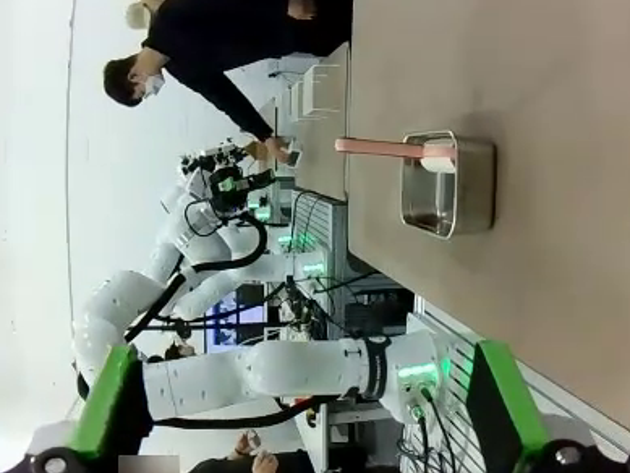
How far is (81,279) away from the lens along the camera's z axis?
447.7 centimetres

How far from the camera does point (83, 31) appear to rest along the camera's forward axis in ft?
13.769

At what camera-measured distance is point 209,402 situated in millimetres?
1076

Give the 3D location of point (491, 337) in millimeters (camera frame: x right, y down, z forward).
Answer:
(210, 122, 675)

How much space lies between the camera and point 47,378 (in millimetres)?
4513

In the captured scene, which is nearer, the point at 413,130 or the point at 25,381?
the point at 413,130

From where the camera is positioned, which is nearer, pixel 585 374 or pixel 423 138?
pixel 585 374

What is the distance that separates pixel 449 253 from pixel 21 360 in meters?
4.606

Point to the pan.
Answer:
(447, 183)

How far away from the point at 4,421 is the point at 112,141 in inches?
101.85

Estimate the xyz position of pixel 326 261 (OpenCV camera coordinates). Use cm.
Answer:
(4.4, 9.8, 227.6)

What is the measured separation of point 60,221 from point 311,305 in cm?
282.8

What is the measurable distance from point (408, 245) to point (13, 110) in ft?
13.771

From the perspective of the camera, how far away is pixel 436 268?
83.7cm

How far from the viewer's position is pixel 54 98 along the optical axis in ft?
13.841

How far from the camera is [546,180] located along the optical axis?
1.834 ft

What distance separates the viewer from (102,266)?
14.797 ft
